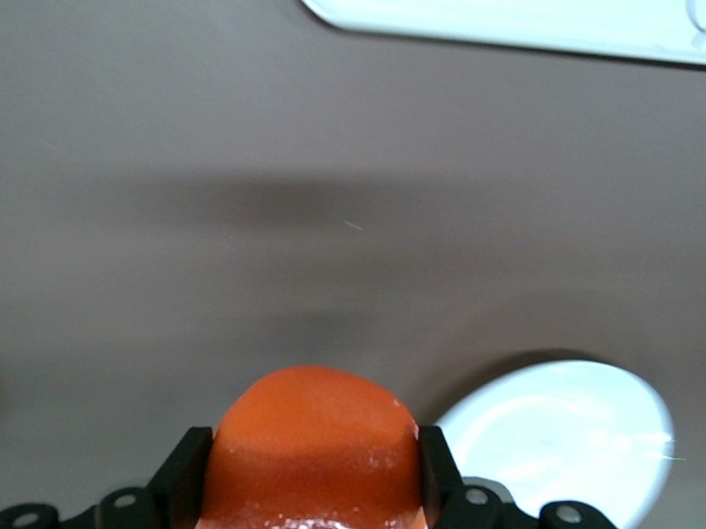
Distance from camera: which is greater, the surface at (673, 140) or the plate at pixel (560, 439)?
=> plate at pixel (560, 439)
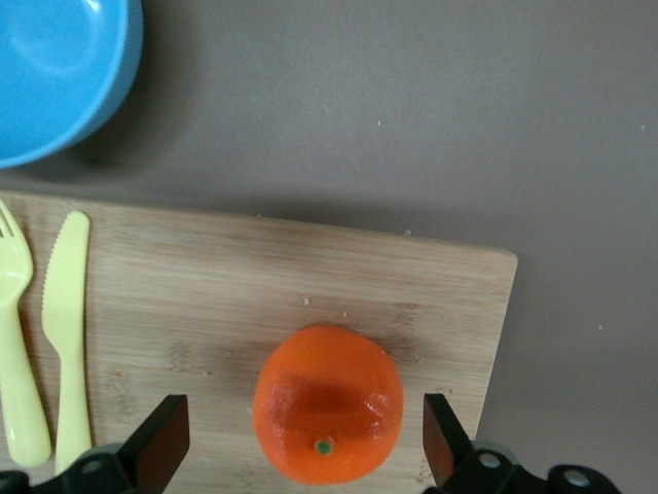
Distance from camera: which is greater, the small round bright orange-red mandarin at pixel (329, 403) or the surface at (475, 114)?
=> surface at (475, 114)
